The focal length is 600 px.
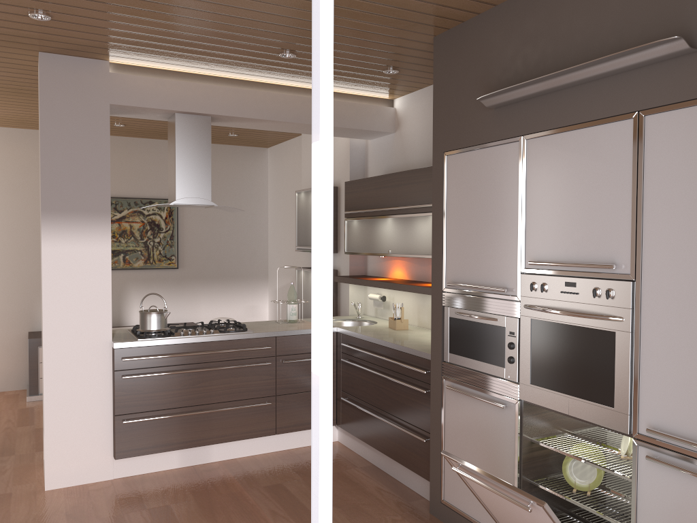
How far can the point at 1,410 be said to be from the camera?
552cm

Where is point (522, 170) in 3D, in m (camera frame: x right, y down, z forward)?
(0.80, -0.42, 2.79)

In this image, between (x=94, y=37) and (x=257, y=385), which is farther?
(x=257, y=385)

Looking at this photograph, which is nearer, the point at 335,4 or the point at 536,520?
the point at 536,520

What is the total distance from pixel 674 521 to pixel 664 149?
52.3 inches

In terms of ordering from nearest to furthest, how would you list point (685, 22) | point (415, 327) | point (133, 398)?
point (685, 22) → point (133, 398) → point (415, 327)

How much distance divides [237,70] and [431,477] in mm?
2859

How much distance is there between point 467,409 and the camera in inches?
125

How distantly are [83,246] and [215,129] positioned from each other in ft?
9.00

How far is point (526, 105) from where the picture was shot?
2.75 meters

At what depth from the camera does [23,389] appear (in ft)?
20.6

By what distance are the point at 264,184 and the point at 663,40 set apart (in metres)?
5.81

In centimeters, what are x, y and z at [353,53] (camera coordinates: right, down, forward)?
(3, -127, 367)

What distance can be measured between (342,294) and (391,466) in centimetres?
178

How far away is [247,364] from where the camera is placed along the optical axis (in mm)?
4229

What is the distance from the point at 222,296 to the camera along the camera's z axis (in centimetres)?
724

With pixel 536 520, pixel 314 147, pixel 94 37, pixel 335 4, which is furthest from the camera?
pixel 94 37

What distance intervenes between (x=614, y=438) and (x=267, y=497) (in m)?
2.02

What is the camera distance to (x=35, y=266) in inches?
248

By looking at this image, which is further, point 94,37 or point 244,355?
point 244,355

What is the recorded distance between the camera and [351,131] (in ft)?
15.8

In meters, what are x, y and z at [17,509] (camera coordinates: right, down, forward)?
(-1.92, 1.44, 3.50)

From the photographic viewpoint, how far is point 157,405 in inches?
157
